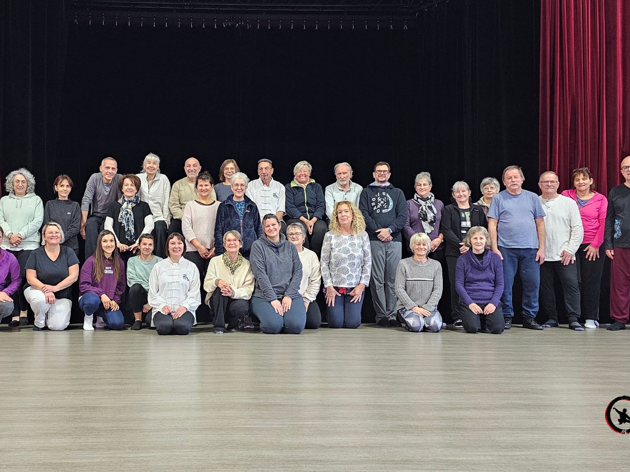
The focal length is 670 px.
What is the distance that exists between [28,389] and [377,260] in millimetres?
3504

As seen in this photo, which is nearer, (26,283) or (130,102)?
(26,283)

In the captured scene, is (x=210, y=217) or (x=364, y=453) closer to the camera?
(x=364, y=453)

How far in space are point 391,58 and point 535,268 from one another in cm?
316

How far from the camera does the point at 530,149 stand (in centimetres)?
685

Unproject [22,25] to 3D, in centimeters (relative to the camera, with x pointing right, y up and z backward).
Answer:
(-286, 207, -636)

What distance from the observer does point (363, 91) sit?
7.57 metres

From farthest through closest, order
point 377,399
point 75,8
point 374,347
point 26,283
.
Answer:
point 75,8 → point 26,283 → point 374,347 → point 377,399

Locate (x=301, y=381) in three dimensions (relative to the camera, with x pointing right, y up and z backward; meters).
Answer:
(-0.07, -0.68, -3.11)

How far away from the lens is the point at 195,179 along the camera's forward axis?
5869 millimetres

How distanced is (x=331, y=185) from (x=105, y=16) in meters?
3.29

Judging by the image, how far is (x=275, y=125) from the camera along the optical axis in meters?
7.49

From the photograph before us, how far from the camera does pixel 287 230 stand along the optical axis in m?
5.55

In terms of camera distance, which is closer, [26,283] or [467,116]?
[26,283]

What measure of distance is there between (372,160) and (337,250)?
231cm

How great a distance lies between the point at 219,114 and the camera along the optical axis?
738 centimetres

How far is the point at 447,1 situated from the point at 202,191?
12.1ft

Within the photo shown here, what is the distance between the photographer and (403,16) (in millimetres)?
7585

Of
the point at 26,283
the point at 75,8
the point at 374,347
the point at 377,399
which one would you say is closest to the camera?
the point at 377,399

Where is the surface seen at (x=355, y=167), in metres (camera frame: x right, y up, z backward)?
(0.46, 0.78, -7.60)

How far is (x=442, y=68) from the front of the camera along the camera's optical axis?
24.1ft

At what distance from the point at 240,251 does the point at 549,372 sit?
288 centimetres

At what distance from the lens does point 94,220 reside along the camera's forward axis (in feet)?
18.3
